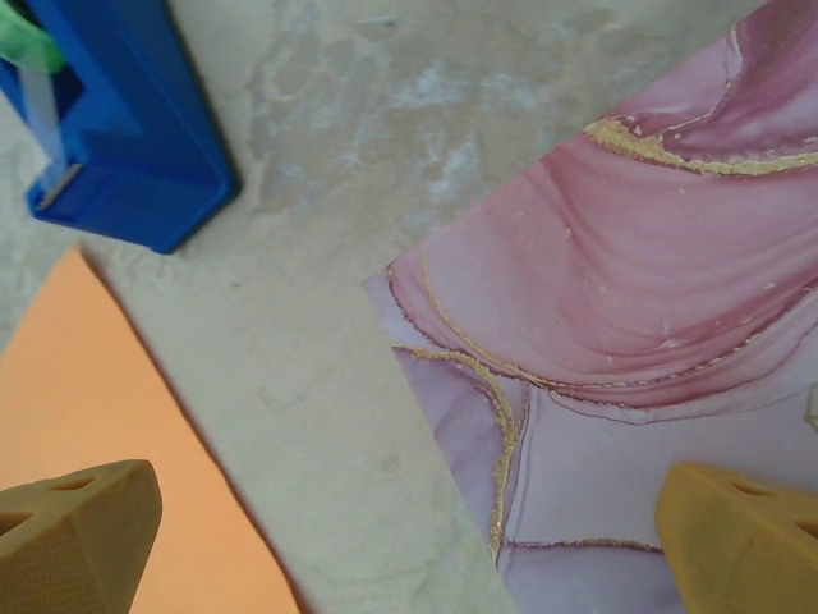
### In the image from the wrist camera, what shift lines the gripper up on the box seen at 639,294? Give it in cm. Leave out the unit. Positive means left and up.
[-4.7, 2.8]

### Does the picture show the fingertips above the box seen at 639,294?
no

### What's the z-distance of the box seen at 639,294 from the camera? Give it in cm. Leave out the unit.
10.3

